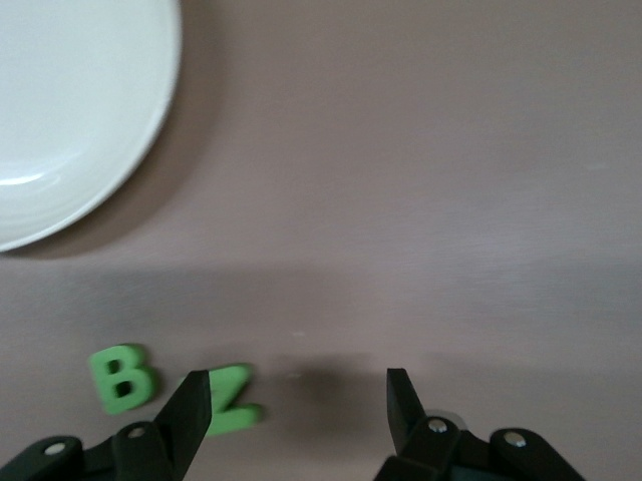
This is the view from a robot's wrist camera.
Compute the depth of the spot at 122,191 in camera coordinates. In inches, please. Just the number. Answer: 8.0
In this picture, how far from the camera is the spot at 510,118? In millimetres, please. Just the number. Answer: 199
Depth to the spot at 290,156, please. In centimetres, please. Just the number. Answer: 20.2
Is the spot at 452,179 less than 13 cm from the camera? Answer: No.
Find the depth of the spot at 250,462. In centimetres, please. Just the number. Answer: 19.0
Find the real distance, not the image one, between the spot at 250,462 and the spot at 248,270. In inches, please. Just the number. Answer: 3.7
